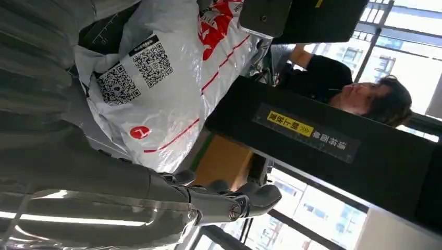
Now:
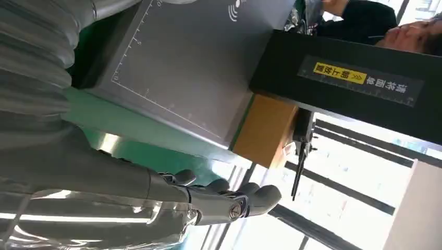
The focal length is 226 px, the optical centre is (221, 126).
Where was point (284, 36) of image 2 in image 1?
[245, 83]
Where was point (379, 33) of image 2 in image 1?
[337, 87]
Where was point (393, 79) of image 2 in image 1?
[336, 136]
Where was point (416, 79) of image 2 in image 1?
[354, 139]
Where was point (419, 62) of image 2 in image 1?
[357, 123]
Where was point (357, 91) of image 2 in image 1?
[304, 143]
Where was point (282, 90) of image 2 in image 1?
[237, 133]
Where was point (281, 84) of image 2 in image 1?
[236, 127]
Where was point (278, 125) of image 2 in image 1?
[234, 165]
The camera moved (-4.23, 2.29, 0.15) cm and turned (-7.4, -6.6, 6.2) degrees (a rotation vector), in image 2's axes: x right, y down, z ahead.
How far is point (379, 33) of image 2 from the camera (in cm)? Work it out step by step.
Same point in image 1: (337, 87)
Lens distortion: small
Without the rotation = (337, 87) rotated by (7.4, 6.6, -6.2) degrees = (370, 37)
Disparity in x = 370 - 379 = -9 px, too small to triangulate
Depth by eye: about 87.5 cm
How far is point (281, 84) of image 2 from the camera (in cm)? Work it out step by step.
Same point in image 1: (236, 127)
Lens distortion: small
Without the rotation = (236, 127) rotated by (7.4, 6.6, -6.2) degrees = (261, 94)
Disparity in x = 261 - 281 = -20 px
Pixels from centre = 261 - 221 = 40 px
Depth = (focal length * move right - pixels from centre * move ahead) / disparity = (226 * (-4.23) - 40 * 0.15) / (-20) = (-955.98 - 6) / (-20) = -961.98 / (-20) = 48.1 cm
